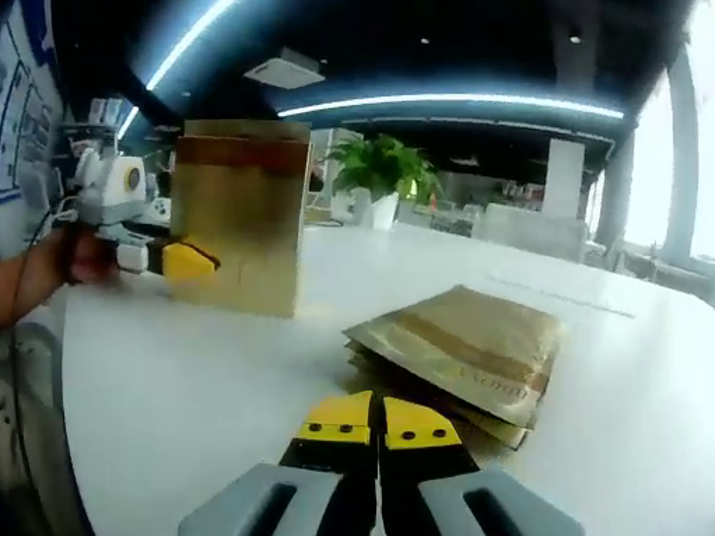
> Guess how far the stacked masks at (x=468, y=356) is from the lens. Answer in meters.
Approximately 0.163 meters
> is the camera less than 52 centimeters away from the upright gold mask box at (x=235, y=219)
Yes
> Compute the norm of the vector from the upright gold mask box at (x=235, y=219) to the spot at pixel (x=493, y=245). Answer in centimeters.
Approximately 95.0 centimeters
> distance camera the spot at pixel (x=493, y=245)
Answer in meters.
Approximately 0.982 meters
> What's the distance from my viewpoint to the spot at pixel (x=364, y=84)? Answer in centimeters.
Approximately 393.0 centimeters
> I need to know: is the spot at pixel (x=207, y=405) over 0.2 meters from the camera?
No
